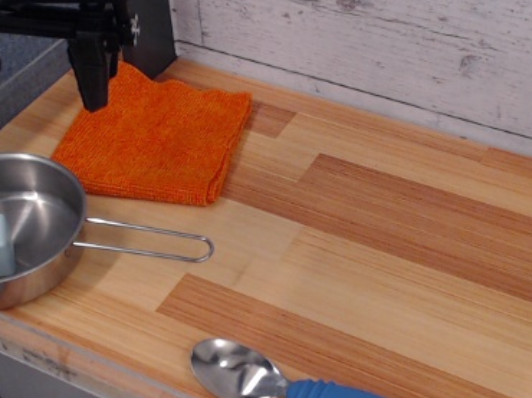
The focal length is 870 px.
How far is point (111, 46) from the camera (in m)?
0.383
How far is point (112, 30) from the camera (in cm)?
37.2
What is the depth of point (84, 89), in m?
0.392
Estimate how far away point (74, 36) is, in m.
0.367
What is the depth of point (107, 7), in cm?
37.0
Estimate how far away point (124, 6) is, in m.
0.364
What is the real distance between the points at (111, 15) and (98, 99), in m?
0.041
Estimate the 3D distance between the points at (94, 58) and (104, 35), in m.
0.011
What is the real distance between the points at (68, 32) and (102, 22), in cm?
1.9
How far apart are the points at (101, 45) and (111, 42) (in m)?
0.010
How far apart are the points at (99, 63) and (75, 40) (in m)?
0.015
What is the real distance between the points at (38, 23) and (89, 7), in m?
0.025
